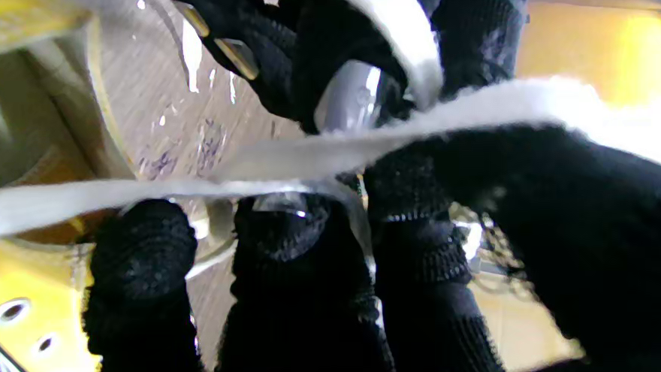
Q1. How much larger is the depth of pixel (201,110) than that of pixel (148,294)?
A1. My estimate is 19.7cm.

Q2. Say the depth of pixel (1,176).
A2. Looks like 13.0cm.

Q3. What is the distance between the camera and pixel (123,248)?
A3. I'd say 8.6cm.

Q4. camera to pixel (240,79) distance pls
A4. Somewhere near 34.9cm.

